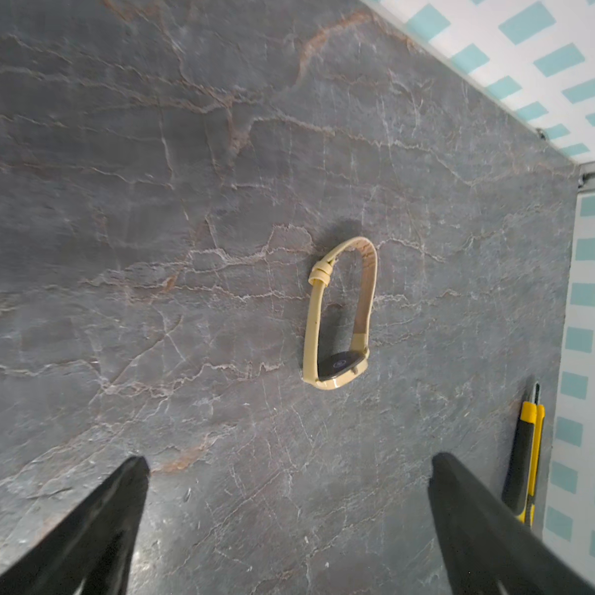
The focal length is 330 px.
From the camera's view, does the gripper sit left or right of the beige-strapped watch at (366, 288)? Left
Quick check: is the dial at (338, 365) left or right of the hand in the frame? Right
